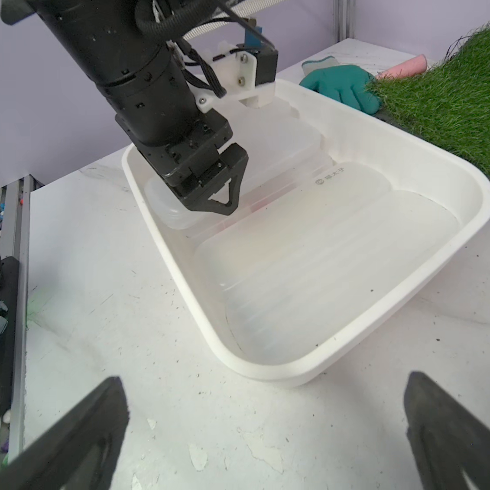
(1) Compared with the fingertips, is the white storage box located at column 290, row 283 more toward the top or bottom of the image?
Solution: top
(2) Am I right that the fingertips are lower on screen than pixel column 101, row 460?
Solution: no
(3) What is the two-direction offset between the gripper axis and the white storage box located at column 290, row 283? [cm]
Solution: right: 2.5, down: 7.3
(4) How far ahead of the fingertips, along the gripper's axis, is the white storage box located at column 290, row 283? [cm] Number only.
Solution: 15.0
